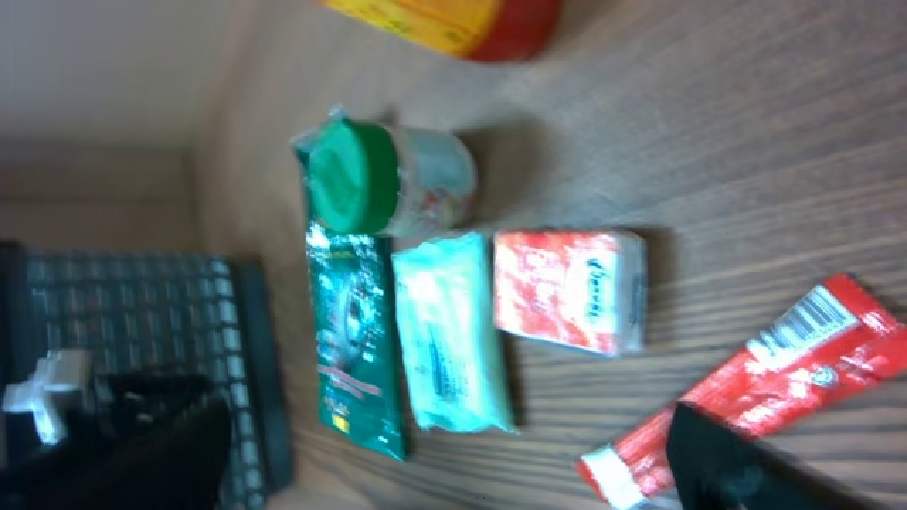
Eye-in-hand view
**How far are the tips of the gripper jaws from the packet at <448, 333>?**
19.9 cm

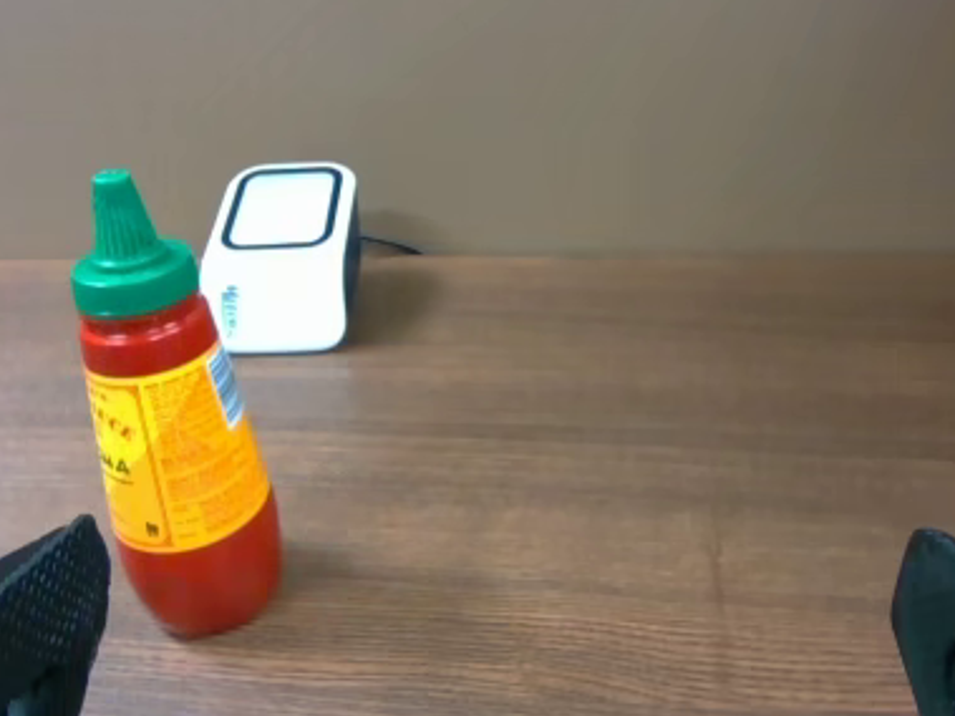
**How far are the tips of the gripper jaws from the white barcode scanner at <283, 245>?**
44.4 cm

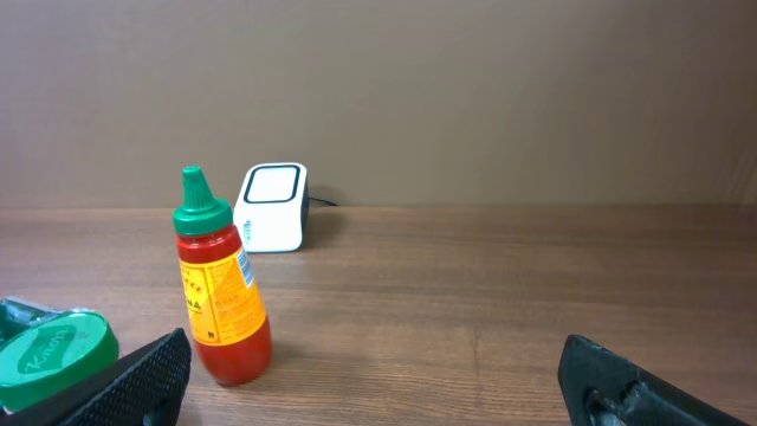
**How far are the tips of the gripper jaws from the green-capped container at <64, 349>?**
26.3 cm

